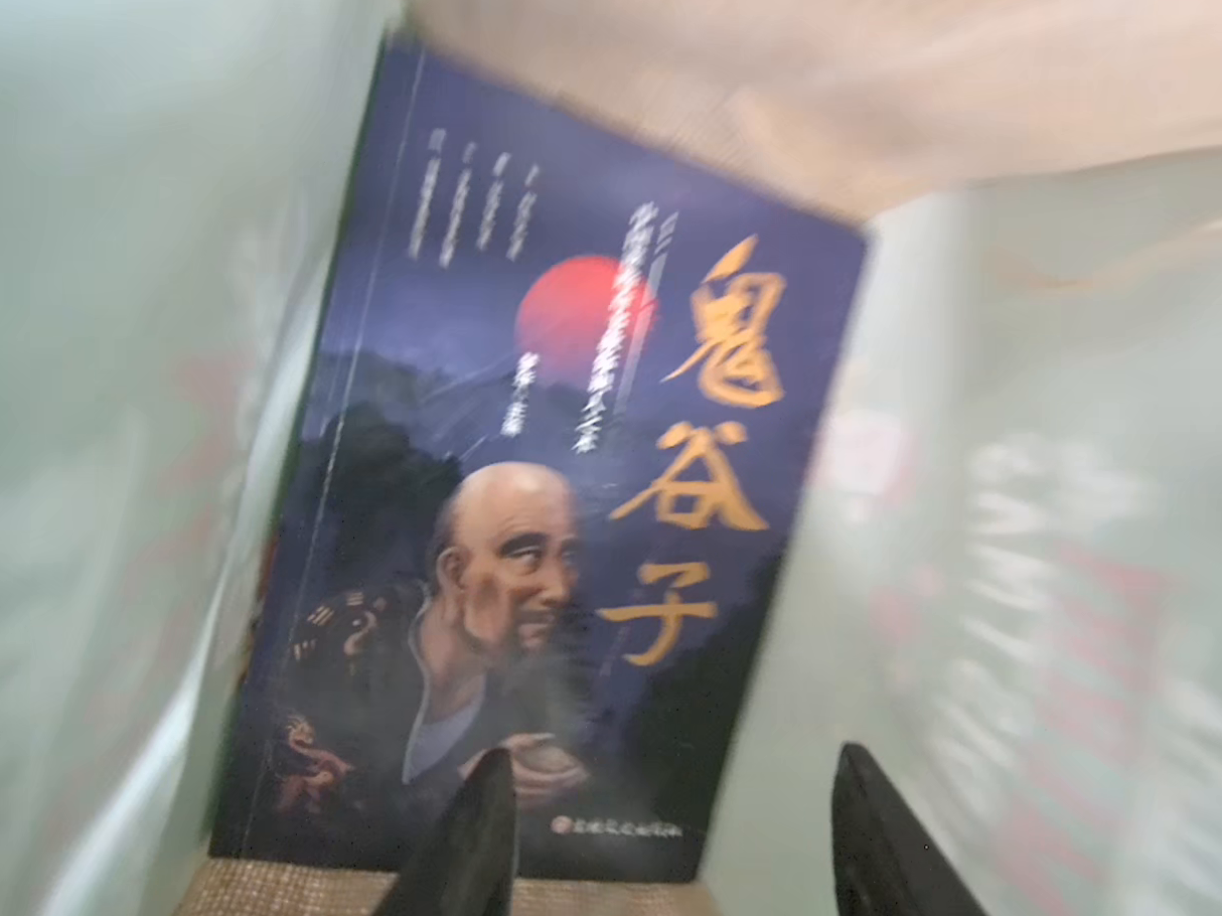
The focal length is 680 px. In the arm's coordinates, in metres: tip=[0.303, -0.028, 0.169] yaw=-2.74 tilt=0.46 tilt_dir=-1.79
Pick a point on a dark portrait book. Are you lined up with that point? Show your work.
Dark portrait book: at (544, 470)
Where the gripper would land: (568, 533)
Error right in the image ≈ -0.006 m
Error up in the image ≈ 0.019 m
Image right, in the arm's axes = (cos(yaw), sin(yaw)) = (cos(-2.74), sin(-2.74)) = (-0.920, -0.391)
Image up, in the arm's axes = (-sin(yaw), cos(yaw)) = (0.391, -0.920)
Move = error right × image right + error up × image up = -0.006 × (-0.920, -0.391) + 0.019 × (0.391, -0.920) = (0.013, -0.015) m
Target = tip + move = (0.303, -0.028) + (0.013, -0.015) = (0.316, -0.043) m
Distance to move = √(0.013² + (-0.015)²) = 0.01985 m
Lined up (within 0.02 m)? 0.01985 < 0.02, so yes
